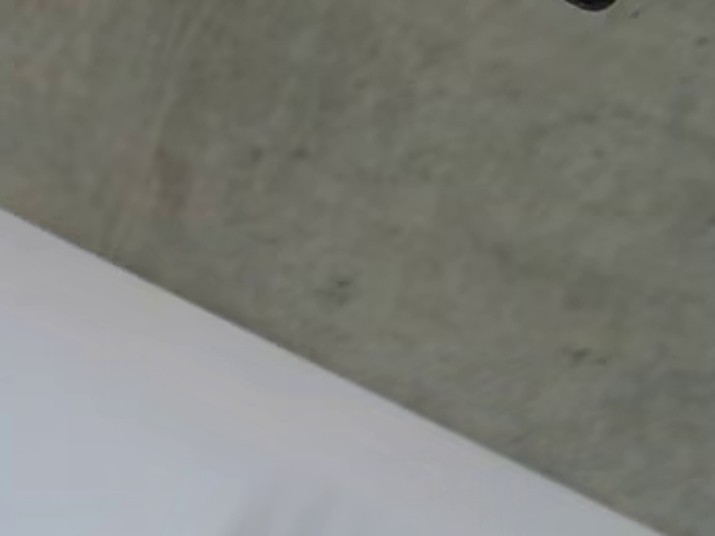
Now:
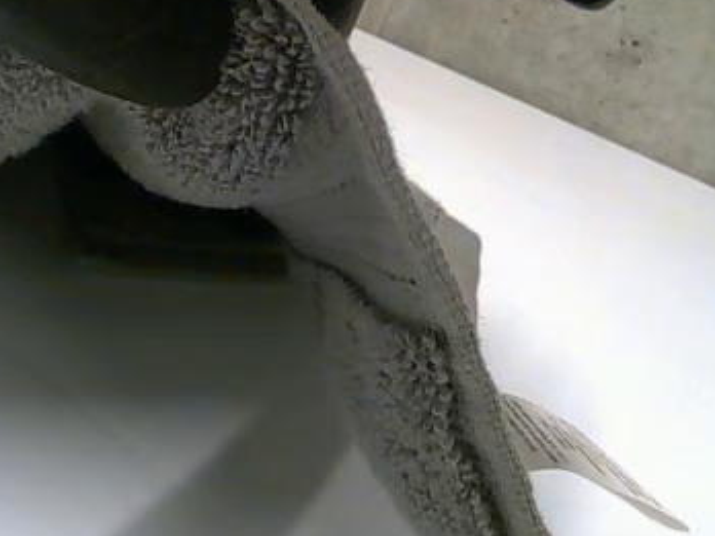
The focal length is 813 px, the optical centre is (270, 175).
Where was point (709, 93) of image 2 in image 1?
[404, 329]
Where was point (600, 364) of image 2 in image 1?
out of view
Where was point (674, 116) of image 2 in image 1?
[377, 347]
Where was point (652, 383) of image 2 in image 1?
out of view
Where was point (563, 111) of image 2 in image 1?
[284, 340]
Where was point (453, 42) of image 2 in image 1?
[183, 272]
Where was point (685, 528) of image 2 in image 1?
out of view
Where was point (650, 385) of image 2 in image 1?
out of view
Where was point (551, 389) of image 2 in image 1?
out of view
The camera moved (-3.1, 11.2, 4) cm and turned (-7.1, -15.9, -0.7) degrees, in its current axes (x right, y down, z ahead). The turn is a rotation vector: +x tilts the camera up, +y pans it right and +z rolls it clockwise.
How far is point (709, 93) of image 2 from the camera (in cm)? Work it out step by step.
In image 1: (404, 329)
Lens distortion: small
With the camera's turn undone = (404, 329) rotated by (7.1, 15.9, 0.7) degrees = (648, 238)
Parallax in y = 238 - 93 = 145 px
Pixels from centre = 238 - 175 = 63 px
Depth = (focal length · move down - pixels from centre · move ahead) / parallax = (813 · 11.2 - 63 · 4) / 145 = (9105.6 - 252) / 145 = 8853.6 / 145 = 61.1 cm
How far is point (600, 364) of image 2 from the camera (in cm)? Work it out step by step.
In image 1: out of view, so can't triangulate
Estimated depth ≈ 36.2 cm
